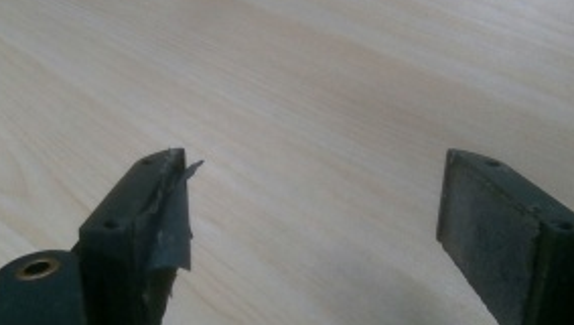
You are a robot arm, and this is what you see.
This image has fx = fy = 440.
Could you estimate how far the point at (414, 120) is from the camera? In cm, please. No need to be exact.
~16 cm.
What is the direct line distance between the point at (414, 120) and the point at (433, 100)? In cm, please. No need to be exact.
~1 cm.
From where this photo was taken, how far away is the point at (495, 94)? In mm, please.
~164 mm.
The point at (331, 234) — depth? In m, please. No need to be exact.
~0.14 m.
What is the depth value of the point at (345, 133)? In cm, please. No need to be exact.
~16 cm.
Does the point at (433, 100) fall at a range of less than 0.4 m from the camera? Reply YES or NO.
YES.
